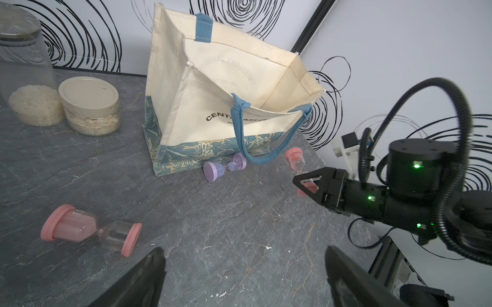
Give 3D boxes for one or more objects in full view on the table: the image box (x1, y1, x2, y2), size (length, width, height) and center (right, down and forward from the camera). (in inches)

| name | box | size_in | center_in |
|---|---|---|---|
| glass jar | [59, 77, 121, 136] | [3.0, 2.9, 2.9] | [-11.2, -2.9, 12.6] |

